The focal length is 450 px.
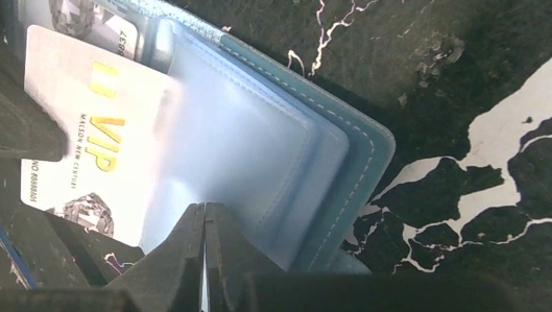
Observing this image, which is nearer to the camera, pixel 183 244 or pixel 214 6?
pixel 183 244

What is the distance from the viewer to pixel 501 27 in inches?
3.88

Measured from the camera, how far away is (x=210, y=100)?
137 mm

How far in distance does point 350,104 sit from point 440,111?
2.2 centimetres

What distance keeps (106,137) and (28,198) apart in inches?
2.10

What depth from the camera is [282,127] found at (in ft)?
0.41

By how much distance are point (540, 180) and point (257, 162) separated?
68 millimetres

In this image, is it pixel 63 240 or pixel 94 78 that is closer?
pixel 94 78

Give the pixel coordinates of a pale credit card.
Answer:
[98, 144]

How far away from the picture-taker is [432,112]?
0.365ft

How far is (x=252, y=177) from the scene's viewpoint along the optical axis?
5.34 inches

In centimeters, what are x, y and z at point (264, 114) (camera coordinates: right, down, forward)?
(-0.4, -1.2, 12.7)

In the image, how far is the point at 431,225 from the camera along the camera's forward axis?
4.74 inches

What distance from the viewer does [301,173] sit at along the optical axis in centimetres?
12.6

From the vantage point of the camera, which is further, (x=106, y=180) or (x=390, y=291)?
(x=106, y=180)

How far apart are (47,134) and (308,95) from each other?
0.09 m

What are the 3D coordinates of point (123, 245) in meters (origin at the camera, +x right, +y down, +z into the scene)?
(-0.070, 0.041, 0.201)

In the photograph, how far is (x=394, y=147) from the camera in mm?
119
